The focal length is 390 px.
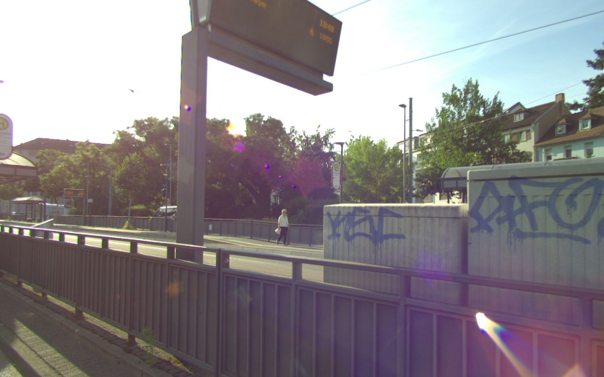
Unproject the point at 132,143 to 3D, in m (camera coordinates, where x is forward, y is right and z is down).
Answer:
(49.25, -20.77, -5.29)

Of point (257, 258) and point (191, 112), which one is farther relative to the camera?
point (257, 258)

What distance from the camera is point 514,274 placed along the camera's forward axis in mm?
9385

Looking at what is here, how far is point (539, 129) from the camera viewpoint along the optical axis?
153 feet

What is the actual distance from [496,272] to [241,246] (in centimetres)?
1062

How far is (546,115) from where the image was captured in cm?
4715

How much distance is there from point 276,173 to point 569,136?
32999 millimetres

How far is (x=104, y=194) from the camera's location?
60.1 metres

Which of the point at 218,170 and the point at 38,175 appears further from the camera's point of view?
the point at 218,170

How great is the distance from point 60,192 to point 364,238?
38330 millimetres

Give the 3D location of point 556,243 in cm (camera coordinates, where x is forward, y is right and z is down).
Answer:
(1116, 752, 157)

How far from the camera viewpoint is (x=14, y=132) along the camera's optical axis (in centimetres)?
1090

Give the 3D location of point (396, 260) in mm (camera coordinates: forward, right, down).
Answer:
(11774, 2897, 2152)

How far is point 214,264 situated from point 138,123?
43.2m

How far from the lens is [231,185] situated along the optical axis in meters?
38.8

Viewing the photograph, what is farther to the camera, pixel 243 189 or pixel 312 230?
pixel 243 189

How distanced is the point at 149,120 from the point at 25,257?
48.6m

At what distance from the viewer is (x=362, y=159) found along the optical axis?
32461 millimetres

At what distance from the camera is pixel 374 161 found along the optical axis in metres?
30.7

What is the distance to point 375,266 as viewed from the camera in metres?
11.6

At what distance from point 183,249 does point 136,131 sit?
1349 inches

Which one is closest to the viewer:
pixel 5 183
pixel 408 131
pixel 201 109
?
pixel 201 109

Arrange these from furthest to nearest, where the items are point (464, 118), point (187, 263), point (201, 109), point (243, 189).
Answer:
point (464, 118), point (243, 189), point (187, 263), point (201, 109)
